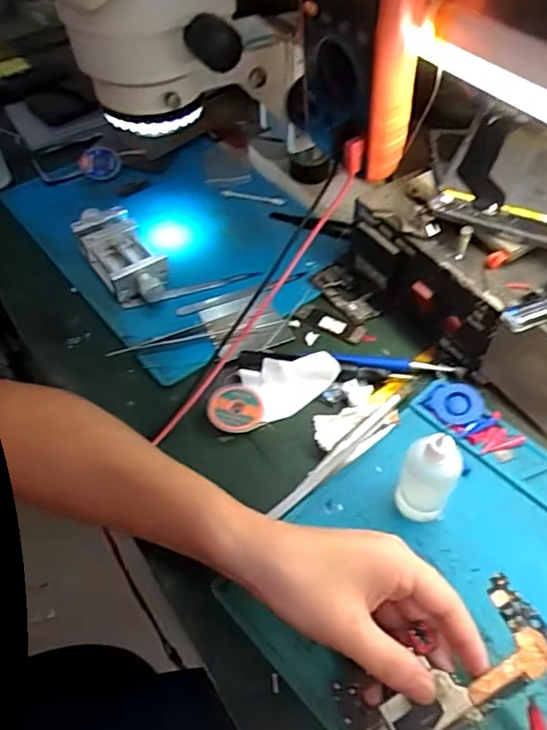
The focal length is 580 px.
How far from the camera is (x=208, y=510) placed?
1.092 feet

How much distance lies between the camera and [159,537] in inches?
14.39

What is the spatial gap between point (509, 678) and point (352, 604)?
0.095 meters

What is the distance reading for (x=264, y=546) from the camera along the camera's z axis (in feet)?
1.047

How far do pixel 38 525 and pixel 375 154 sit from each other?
98.2cm

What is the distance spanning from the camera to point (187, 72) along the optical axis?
0.438 m

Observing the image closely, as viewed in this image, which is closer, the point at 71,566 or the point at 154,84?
the point at 154,84

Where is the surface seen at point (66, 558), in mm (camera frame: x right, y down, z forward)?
(-399, 371, 1113)

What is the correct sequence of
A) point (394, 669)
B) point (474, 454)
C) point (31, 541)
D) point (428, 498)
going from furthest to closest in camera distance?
point (31, 541), point (474, 454), point (428, 498), point (394, 669)

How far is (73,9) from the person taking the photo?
39.4 cm

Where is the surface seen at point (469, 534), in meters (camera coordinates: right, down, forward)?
(0.135, 0.117, 0.401)

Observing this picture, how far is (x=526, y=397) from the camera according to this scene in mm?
452

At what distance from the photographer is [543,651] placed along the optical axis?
1.044 feet

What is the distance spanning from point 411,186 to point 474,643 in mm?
349

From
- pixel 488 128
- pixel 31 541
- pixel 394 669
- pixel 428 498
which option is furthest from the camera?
pixel 31 541

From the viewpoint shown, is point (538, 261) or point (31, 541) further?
point (31, 541)

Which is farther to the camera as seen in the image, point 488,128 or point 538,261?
point 488,128

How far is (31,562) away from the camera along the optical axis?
111.3cm

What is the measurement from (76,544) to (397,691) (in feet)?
3.037

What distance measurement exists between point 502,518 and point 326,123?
319 mm

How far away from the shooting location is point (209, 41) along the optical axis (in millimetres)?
423

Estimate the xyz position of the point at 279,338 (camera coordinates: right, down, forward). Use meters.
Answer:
(0.006, -0.023, 0.520)

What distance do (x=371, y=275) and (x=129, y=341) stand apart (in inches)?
8.83
